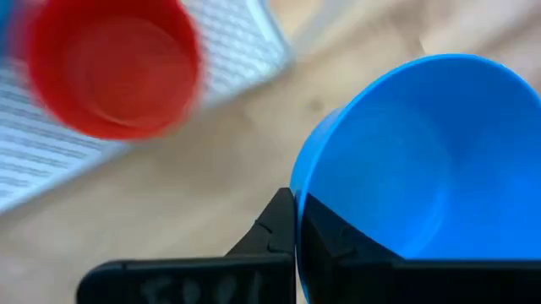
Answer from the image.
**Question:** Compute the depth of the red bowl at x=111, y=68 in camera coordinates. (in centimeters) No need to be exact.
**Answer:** Its depth is about 23 cm.

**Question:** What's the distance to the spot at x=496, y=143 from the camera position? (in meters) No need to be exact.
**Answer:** The camera is 0.13 m from the spot at x=496, y=143.

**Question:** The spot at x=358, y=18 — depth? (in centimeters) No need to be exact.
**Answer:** The depth is 30 cm.

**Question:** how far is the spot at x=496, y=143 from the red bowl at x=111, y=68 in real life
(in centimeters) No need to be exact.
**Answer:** Straight line: 27 cm.

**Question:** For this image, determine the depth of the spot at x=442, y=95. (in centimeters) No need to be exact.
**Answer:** Around 12 cm.

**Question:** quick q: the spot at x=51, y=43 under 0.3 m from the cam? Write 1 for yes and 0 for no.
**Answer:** 1

